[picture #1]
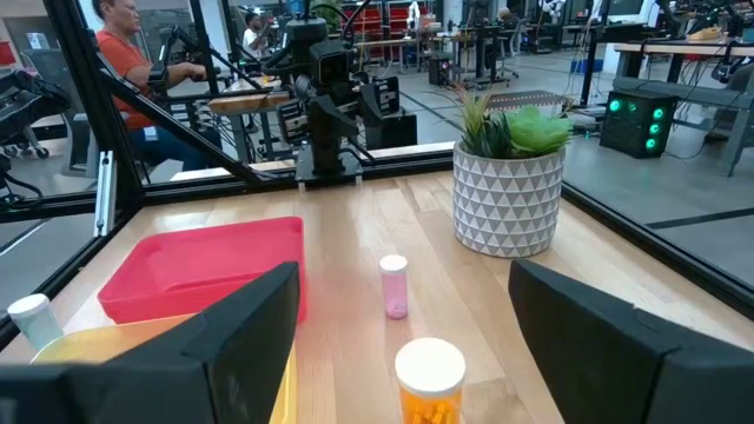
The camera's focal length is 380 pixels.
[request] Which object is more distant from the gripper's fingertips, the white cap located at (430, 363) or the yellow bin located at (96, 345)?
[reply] The yellow bin.
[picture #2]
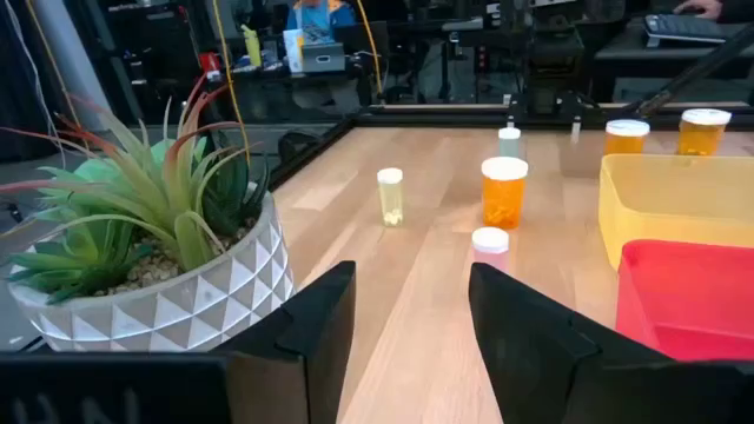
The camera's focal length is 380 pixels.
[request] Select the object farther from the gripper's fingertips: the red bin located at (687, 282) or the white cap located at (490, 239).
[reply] The red bin.
